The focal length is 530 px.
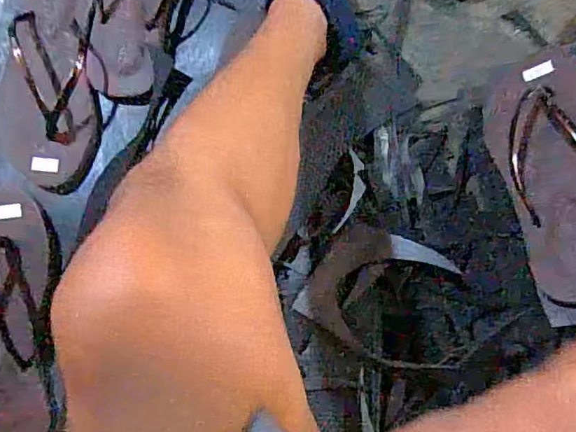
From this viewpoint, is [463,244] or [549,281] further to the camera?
[463,244]

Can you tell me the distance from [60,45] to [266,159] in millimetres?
344

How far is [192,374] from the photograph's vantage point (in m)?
0.198

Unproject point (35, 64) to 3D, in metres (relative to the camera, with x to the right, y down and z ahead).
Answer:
(-0.239, -0.143, 0.538)

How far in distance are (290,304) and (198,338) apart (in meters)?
0.303

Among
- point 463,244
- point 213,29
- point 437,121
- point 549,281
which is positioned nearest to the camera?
point 549,281

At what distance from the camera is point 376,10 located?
557mm

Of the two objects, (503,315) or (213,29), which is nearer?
(503,315)

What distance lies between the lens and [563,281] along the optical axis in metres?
0.393

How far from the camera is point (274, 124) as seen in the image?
0.343 m

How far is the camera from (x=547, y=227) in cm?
41.4

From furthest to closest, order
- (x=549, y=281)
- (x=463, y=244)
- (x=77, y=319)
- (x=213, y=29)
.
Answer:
(x=213, y=29)
(x=463, y=244)
(x=549, y=281)
(x=77, y=319)

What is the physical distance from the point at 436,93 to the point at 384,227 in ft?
0.486

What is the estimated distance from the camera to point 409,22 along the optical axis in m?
0.551

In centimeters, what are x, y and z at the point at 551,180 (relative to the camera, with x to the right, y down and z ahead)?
(21.5, -2.8, 42.2)

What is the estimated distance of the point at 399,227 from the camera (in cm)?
49.0

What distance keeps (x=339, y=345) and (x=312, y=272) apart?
0.073m

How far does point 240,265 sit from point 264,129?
0.130 meters

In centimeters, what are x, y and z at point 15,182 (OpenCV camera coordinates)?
(-26.6, -3.1, 54.5)

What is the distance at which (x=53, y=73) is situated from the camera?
1.815ft

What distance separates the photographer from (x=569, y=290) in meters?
0.388

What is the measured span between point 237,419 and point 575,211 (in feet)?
1.089
